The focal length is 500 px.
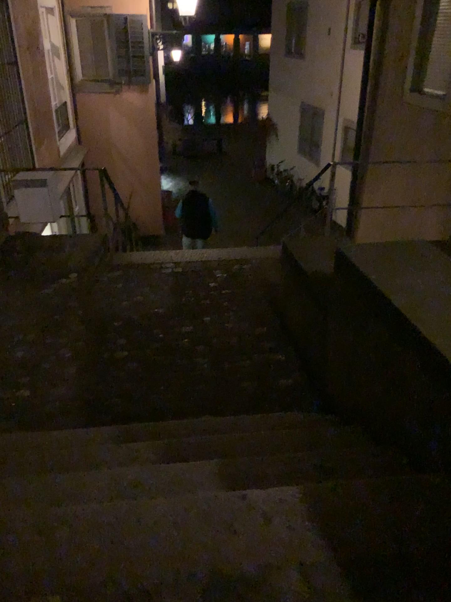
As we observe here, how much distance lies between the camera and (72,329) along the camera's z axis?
3.76 metres

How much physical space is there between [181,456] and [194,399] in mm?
934

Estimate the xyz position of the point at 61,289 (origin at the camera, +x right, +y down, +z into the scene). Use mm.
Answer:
(-1440, -46, 4387)

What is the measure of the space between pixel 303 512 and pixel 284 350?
1953mm

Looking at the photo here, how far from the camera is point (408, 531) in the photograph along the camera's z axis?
59.0 inches

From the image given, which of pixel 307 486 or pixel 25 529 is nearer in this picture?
pixel 25 529

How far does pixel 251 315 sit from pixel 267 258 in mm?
1203

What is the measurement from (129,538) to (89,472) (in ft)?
1.77

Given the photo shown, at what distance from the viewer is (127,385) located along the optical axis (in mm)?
3160

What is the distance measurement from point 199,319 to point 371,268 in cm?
180

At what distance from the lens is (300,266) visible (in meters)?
3.26

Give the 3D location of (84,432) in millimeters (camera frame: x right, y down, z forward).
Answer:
(-690, 681, 2455)

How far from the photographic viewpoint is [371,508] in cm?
158

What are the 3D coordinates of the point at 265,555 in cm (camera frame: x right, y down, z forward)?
(12, 75, 143)

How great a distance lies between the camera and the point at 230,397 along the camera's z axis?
119 inches

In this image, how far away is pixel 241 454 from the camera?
2.08 metres

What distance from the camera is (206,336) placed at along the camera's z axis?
12.0 feet

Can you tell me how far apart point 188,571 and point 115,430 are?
47.2 inches

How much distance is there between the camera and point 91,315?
13.0 ft
